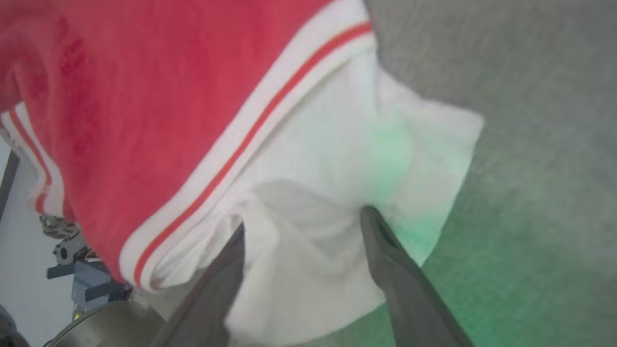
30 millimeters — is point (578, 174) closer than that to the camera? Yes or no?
No
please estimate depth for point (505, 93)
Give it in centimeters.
From the viewpoint of this photo, point (505, 93) is 7.2 centimeters away.
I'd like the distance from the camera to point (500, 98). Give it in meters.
From the viewpoint of this photo, point (500, 98) is 0.073 meters away.
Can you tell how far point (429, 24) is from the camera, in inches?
The depth of point (429, 24) is 3.1 inches.
